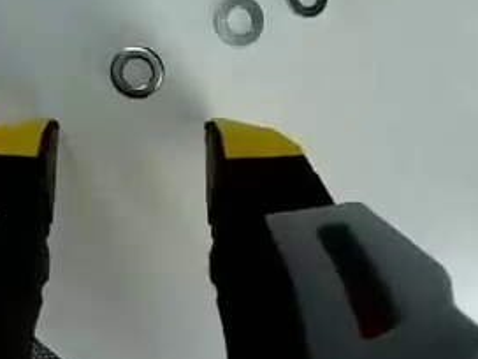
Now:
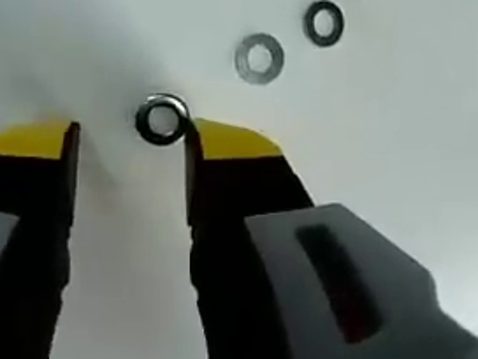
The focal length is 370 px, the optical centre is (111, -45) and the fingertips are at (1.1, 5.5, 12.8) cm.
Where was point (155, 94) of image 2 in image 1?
[132, 46]
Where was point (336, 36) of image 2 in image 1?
[319, 7]
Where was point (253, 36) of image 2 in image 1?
out of view
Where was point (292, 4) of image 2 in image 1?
out of view
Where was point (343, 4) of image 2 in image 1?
out of view
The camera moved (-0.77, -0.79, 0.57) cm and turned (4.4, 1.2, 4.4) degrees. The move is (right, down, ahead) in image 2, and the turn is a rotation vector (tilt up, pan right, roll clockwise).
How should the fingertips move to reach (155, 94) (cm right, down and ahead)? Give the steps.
Same point in image 1: (132, 46)
Lens distortion: too large to triangulate
Depth by eye ≈ 13.1 cm
Right of the camera ≈ 1.6 cm
Down from the camera ≈ 5.2 cm
Offset = (right, down, depth) - fingertips = (1.6, 5.2, 13.1) - (1.1, 5.5, 12.8) = (0.5, -0.3, 0.3) cm
Between the fingers? yes
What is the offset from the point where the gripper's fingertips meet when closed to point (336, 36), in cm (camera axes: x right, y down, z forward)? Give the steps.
Same point in image 1: (319, 7)
Lens distortion: too large to triangulate
Depth by eye ≈ 13.3 cm
Right of the camera ≈ 9.5 cm
Down from the camera ≈ 3.4 cm
Offset = (right, down, depth) - fingertips = (9.5, 3.4, 13.3) - (1.1, 5.5, 12.8) = (8.4, -2.1, 0.5) cm
Between the fingers? no
